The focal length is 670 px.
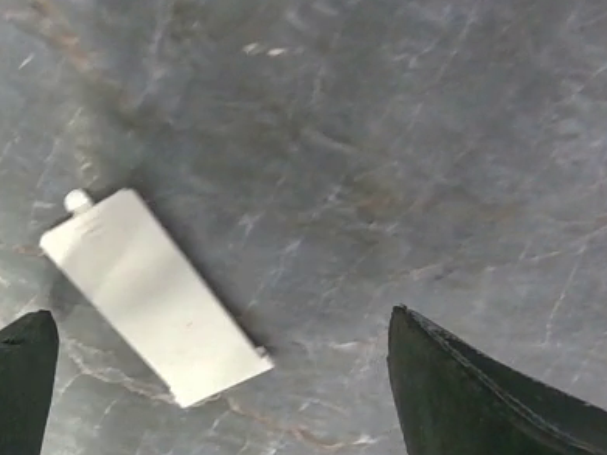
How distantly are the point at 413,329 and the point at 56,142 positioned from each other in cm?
7.9

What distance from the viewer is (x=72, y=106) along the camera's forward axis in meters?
0.12

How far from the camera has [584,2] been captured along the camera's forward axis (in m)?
0.13

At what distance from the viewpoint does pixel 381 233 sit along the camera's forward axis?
154mm

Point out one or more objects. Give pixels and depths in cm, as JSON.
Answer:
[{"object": "white cover", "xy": [149, 294], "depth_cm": 15.1}]

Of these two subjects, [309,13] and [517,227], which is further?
[517,227]

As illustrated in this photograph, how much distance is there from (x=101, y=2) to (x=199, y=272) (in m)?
0.06

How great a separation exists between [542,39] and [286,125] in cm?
5.1

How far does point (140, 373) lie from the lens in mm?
166

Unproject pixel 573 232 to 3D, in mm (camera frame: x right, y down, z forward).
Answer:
(61, 1, 162)

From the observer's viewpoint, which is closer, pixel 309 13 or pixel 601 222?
pixel 309 13

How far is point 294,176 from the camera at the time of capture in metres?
0.14

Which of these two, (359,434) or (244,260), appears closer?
(244,260)

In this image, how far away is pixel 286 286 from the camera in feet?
0.52

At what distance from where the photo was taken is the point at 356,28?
127mm

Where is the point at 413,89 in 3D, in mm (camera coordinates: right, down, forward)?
(21, -27, 135)

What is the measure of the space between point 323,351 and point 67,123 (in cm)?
8.5

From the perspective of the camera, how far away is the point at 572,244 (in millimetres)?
164
